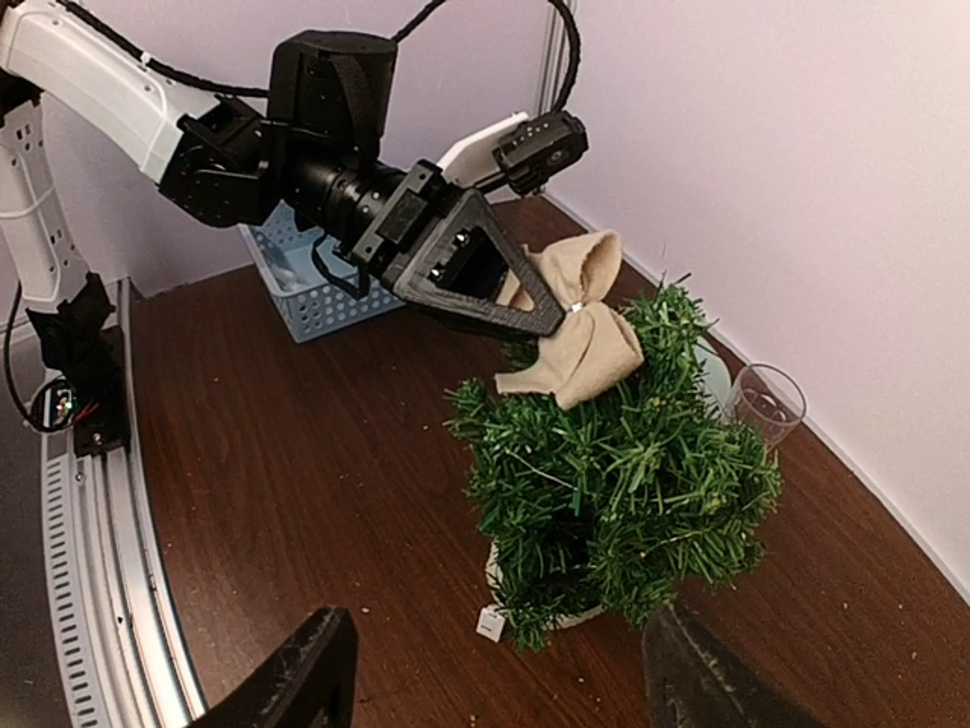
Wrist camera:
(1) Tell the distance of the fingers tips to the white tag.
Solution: 313 millimetres
